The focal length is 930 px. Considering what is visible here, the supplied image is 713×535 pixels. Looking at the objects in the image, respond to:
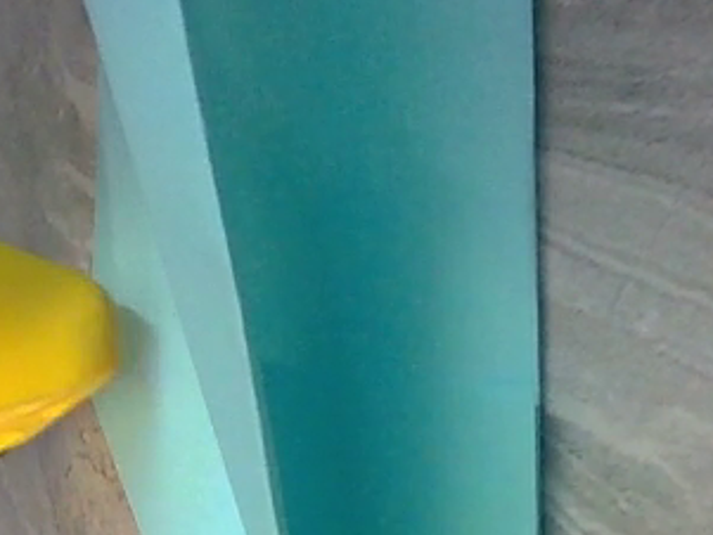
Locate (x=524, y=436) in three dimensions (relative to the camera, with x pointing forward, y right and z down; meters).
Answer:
(0.084, 0.015, 0.015)

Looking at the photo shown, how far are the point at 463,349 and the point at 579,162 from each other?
0.020 metres

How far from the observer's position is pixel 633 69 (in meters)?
0.081

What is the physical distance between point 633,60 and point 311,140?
1.41 inches

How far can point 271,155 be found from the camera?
0.351ft

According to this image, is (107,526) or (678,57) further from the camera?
(107,526)

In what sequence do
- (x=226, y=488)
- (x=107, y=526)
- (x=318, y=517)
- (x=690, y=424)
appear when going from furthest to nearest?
(x=107, y=526) > (x=226, y=488) > (x=318, y=517) > (x=690, y=424)

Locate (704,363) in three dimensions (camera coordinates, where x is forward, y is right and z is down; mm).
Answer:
(73, 27, 8)

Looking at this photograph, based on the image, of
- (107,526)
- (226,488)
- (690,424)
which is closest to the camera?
(690,424)

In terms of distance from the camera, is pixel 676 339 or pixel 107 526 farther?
pixel 107 526

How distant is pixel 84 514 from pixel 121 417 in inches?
0.96

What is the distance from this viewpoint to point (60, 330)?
0.414ft

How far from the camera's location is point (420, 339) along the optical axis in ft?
0.302

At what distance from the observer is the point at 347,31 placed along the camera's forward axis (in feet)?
0.330

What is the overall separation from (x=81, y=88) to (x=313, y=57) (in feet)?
0.269

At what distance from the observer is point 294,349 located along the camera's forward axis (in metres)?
0.103

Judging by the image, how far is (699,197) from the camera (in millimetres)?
75

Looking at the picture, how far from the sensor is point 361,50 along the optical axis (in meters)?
0.099

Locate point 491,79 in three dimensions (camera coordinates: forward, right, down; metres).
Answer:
(0.090, 0.013, -0.018)

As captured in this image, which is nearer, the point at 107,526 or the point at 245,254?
the point at 245,254

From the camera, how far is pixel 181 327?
13.1 centimetres

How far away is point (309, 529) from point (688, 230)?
0.050m
